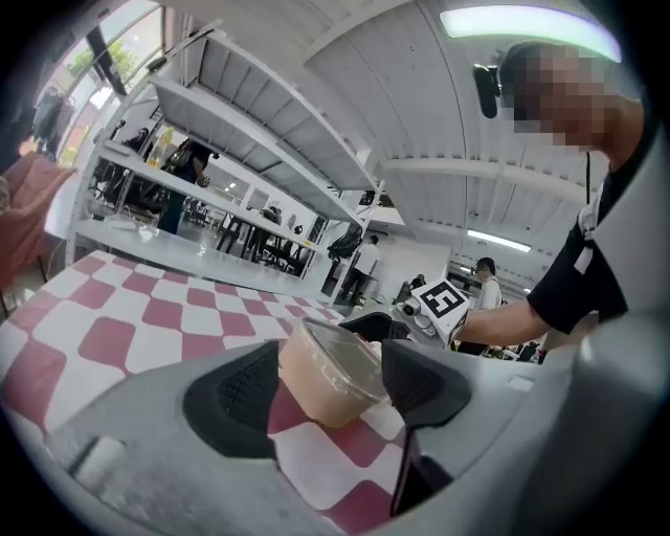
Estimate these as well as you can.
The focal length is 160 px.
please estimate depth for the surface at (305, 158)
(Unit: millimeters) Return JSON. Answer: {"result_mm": 1575}
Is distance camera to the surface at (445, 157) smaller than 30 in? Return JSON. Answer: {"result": false}
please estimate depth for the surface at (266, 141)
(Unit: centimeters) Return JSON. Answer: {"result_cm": 75.5}
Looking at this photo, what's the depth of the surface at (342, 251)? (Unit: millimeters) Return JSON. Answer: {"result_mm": 1493}
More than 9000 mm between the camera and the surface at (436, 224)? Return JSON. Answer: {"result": false}
